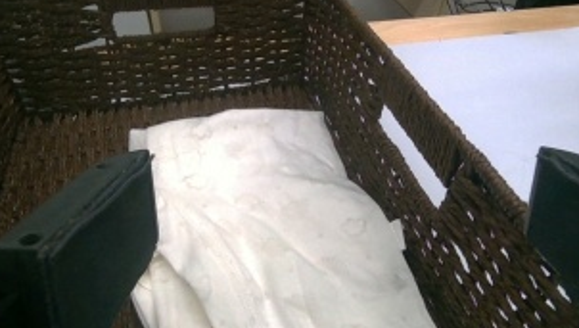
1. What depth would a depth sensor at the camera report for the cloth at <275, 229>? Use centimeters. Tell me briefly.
Along the camera's viewing axis, the cloth at <275, 229> is 26.9 cm out.
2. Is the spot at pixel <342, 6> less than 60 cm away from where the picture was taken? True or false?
true
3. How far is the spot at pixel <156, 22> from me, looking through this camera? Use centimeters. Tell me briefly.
The distance between the lens and the spot at pixel <156, 22> is 142.6 cm.
